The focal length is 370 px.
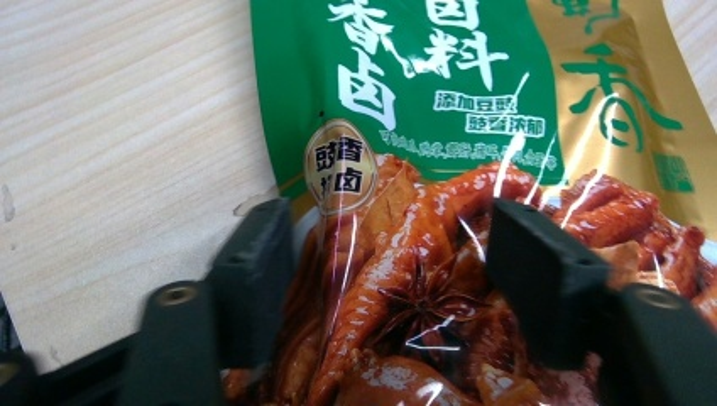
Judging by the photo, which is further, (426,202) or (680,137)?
(680,137)

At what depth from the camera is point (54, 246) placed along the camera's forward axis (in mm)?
108

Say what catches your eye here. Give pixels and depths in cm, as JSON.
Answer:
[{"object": "pouch", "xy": [440, 170], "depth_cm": 10.8}]

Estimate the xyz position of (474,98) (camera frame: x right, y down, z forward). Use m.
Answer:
(0.037, -0.034, 0.118)

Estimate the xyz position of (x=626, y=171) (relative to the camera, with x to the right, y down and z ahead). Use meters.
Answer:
(0.083, -0.010, 0.113)

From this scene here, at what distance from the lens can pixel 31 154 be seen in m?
0.12

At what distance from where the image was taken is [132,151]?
0.12 meters

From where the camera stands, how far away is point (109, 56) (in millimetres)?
135

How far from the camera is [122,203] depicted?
114 millimetres

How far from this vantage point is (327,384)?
8.6 centimetres

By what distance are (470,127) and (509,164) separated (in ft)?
0.05

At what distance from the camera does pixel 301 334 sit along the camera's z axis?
0.09 metres

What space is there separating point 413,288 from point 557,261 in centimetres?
3.8

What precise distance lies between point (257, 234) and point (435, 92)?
0.07 metres

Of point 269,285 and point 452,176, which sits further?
point 452,176

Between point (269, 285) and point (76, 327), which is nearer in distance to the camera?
point (269, 285)

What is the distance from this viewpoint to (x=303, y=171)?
0.11 metres
